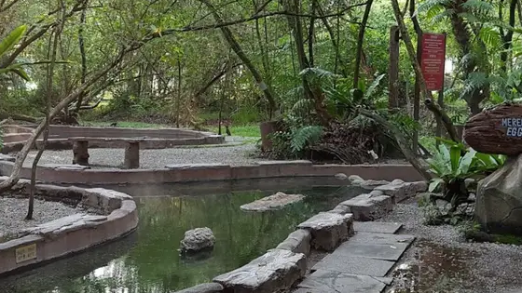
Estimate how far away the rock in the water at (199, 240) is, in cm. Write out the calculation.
Edges: (180, 241), (215, 241)
Real span ≈ 32.3 cm
Span in the image = 215 - 180 = 35 px
Focal length ≈ 630 px
Distance = focal length × real span / span in the image = 630 × 32.3 / 35 = 581.4 cm
